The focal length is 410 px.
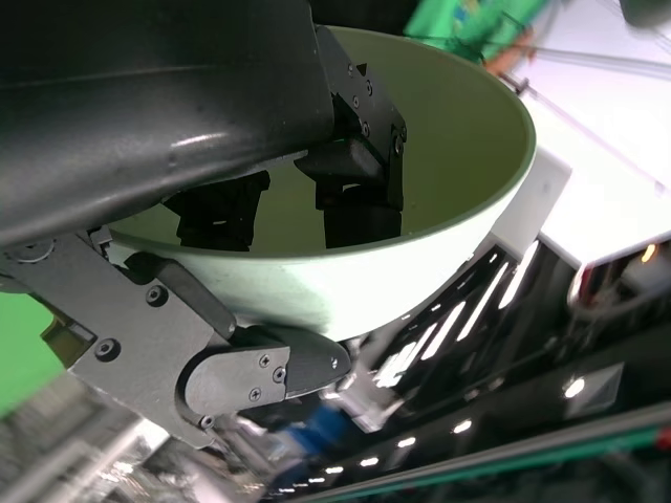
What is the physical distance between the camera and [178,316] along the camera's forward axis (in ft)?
0.317

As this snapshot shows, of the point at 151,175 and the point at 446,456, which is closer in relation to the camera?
the point at 151,175

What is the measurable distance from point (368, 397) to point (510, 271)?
12.685 ft

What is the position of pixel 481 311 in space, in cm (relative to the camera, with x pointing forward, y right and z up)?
(576.2, 194.1, -83.5)

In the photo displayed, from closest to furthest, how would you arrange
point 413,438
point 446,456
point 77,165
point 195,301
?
point 77,165 < point 195,301 < point 446,456 < point 413,438

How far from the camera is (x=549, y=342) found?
182.63 inches

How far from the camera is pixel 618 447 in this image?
320.1cm

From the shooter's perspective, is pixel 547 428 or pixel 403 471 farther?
pixel 403 471

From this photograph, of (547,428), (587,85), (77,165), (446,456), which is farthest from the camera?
(446,456)

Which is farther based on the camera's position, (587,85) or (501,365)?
(501,365)

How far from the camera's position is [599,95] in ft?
5.218

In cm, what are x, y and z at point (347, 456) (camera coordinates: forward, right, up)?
(604.2, 6.7, -301.1)

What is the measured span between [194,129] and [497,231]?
1230 millimetres

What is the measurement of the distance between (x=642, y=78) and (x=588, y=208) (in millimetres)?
631

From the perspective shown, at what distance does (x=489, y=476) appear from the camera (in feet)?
13.268

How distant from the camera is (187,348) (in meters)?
0.099

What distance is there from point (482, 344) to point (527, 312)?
0.748m

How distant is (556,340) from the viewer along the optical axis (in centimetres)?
459.0

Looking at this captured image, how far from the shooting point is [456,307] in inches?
237.14

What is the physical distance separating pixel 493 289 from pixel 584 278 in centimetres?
123.2

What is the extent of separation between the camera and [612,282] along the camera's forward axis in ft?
14.654

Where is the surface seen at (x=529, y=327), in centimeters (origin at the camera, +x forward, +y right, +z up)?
(501.9, 228.8, -92.3)

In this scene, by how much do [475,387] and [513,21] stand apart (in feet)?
15.797
